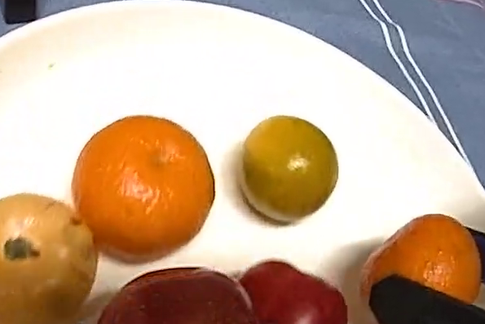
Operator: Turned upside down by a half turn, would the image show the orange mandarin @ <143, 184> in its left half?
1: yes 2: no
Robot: 2: no
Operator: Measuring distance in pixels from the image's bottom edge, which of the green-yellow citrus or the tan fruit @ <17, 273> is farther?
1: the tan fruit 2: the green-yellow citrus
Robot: 2: the green-yellow citrus
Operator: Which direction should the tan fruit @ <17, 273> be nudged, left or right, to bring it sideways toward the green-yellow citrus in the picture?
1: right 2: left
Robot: 1: right
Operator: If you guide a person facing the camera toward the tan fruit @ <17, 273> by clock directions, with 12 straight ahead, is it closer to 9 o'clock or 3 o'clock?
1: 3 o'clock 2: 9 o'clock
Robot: 1: 3 o'clock
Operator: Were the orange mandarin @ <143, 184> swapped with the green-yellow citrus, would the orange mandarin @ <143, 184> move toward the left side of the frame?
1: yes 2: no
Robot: 2: no
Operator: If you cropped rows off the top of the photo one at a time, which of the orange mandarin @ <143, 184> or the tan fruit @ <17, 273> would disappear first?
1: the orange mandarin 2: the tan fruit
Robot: 1: the orange mandarin
